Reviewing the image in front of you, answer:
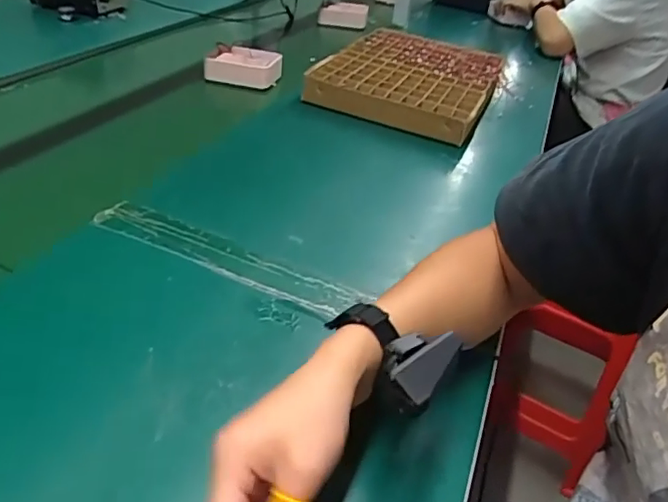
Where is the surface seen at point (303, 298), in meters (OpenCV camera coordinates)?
(-0.030, 0.047, 0.562)

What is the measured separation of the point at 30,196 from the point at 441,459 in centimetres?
62.4

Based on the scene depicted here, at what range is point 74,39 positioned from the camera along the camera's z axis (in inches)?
45.70

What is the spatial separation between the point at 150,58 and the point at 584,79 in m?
1.082

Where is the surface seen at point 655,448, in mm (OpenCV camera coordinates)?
(169, 104, 300)

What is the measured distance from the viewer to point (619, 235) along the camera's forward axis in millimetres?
345

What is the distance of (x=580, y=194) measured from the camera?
0.360m

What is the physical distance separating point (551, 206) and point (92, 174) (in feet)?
2.237

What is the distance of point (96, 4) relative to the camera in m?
1.251

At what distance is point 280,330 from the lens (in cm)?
52.6

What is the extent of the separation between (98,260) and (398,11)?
121.7 cm

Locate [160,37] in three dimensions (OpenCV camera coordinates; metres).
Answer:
(-0.375, -0.461, 1.232)

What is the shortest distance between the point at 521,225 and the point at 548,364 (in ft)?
3.955

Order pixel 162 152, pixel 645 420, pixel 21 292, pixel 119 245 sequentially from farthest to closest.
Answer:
pixel 162 152
pixel 119 245
pixel 21 292
pixel 645 420

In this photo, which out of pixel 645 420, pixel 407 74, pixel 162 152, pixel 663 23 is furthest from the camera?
pixel 663 23

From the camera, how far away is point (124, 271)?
56.0 cm

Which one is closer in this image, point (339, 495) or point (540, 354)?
point (339, 495)

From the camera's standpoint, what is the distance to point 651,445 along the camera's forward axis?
30.3 cm

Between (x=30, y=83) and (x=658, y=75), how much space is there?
4.756ft

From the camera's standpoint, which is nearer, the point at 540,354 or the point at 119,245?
the point at 119,245

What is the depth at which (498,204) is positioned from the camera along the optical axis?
42.9 cm

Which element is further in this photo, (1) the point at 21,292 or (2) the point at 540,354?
(2) the point at 540,354

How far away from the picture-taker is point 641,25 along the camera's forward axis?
1.370m
